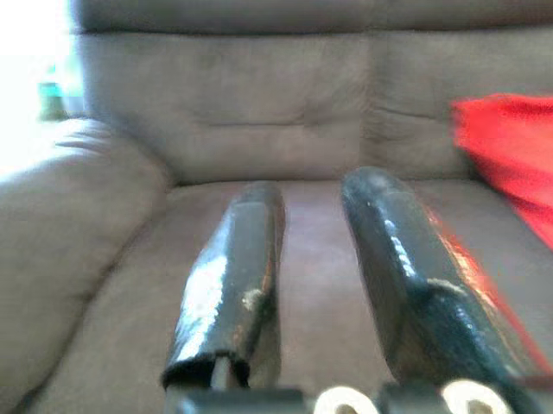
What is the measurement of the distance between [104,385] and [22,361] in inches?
3.29

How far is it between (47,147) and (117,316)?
364 millimetres

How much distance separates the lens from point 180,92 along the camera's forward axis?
71.2cm

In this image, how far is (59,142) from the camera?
0.63 m

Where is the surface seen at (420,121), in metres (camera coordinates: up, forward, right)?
(0.175, 0.760, 0.316)

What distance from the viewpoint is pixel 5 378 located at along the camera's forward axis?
13.20 inches

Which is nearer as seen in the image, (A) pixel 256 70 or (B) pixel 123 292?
(B) pixel 123 292

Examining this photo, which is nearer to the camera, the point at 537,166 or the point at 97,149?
the point at 537,166

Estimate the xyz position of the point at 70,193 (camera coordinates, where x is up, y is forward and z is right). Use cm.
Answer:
(1.1, 51.4, -30.8)

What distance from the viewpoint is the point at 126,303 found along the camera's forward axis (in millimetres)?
447

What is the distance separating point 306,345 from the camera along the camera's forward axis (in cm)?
39.5

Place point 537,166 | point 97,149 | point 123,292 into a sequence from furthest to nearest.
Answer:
point 97,149 > point 537,166 > point 123,292

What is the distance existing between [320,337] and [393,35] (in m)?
0.65

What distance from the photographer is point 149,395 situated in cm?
37.0

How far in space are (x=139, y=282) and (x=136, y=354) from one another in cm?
10.8

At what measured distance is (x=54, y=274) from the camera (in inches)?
16.25

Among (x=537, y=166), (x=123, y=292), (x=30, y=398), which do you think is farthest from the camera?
(x=537, y=166)

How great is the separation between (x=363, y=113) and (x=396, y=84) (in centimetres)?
9.2

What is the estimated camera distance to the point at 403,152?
775 millimetres

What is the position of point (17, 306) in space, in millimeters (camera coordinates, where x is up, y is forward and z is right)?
(-112, 363, -274)

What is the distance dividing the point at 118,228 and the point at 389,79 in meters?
0.62

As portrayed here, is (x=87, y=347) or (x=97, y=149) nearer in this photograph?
(x=87, y=347)

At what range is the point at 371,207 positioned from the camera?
0.241 feet
